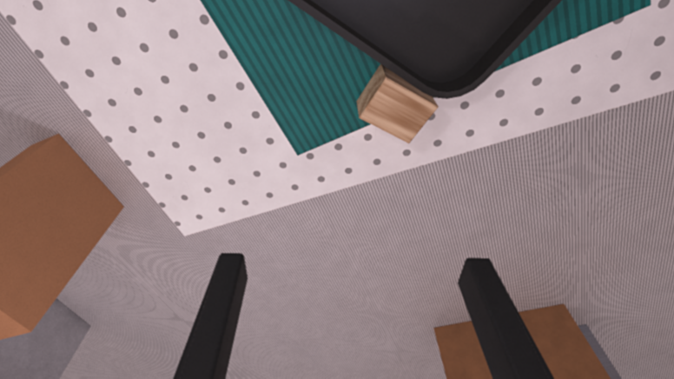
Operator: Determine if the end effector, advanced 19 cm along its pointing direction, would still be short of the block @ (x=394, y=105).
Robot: Yes.
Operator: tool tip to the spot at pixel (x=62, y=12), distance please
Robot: Roughly 39.3 cm.
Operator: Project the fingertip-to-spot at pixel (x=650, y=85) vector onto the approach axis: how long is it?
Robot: Roughly 28.1 cm.
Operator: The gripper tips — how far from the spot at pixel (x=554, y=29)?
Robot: Roughly 35.0 cm.
